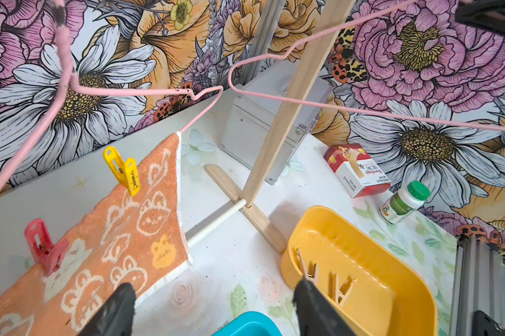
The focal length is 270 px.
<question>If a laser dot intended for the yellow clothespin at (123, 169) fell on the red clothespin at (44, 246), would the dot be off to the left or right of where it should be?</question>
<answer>left</answer>
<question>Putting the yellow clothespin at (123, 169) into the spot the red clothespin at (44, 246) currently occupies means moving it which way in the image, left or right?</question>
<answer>left</answer>
